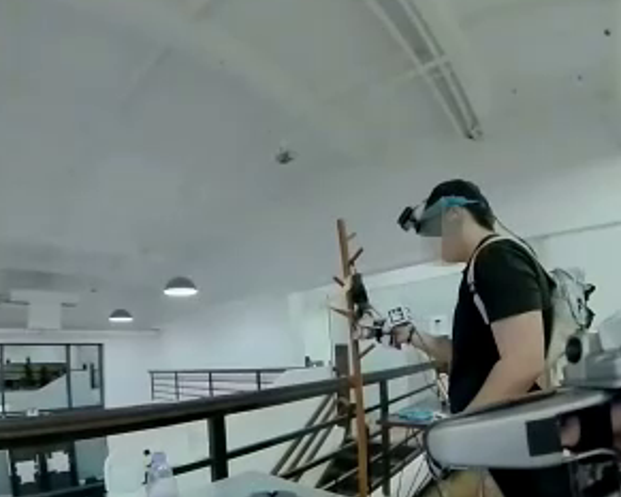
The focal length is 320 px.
closest to cam between the point at (564, 244) and the point at (378, 43)?
(A) the point at (378, 43)
(B) the point at (564, 244)
-> A
Give the depth of the point at (227, 229) relative to the camera.
(A) 70.3 ft
(B) 35.2 ft
(C) 8.8 ft
(D) 17.7 ft
-> D
The point at (188, 201): how much farther than the point at (188, 84)?
(A) 3.2 ft
(B) 10.3 ft
(C) 5.8 ft
-> C
what's the real distance the point at (188, 173) to the point at (459, 161)
(A) 10.9 ft
(B) 5.7 ft
-> A
If I'm looking through this camera, how far away is the point at (188, 173)?
(A) 25.9 ft
(B) 13.5 ft
-> B
Taking depth into account, what's the distance between the point at (564, 244) and the point at (378, 43)?
(A) 6.5 ft
(B) 9.3 ft
-> B
